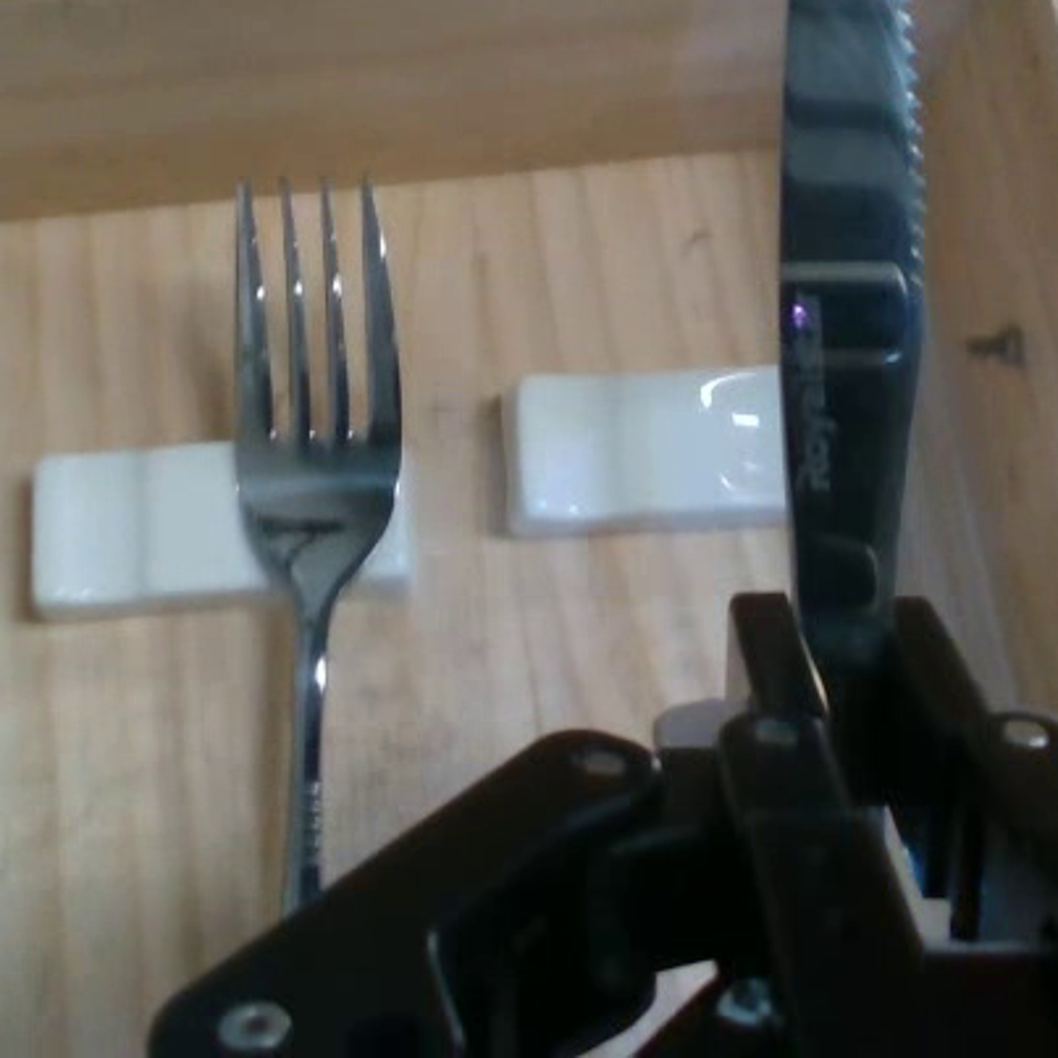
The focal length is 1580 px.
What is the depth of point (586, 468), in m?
0.32
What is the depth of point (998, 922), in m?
0.13
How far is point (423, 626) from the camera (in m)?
0.33
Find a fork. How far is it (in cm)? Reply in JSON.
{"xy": [316, 494], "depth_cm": 31.1}
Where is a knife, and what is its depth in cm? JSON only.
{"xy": [851, 185], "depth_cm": 16.3}
